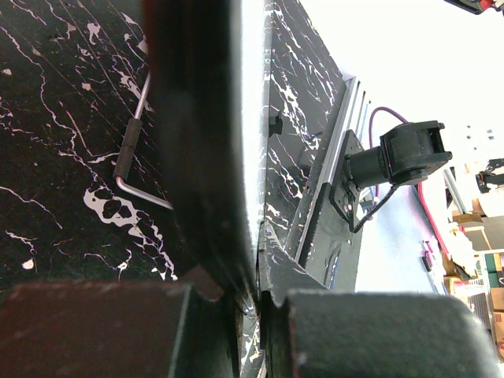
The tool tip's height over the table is 12.4 centimetres.
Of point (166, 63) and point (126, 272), point (166, 63) is higher.
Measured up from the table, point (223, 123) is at 19.8 centimetres.
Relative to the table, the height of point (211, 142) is 19.5 centimetres.
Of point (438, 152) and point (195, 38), point (195, 38) is higher.
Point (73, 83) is 0.0 centimetres above the table.
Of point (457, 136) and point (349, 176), point (457, 136) is higher.
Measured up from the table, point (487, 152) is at 20.2 centimetres.
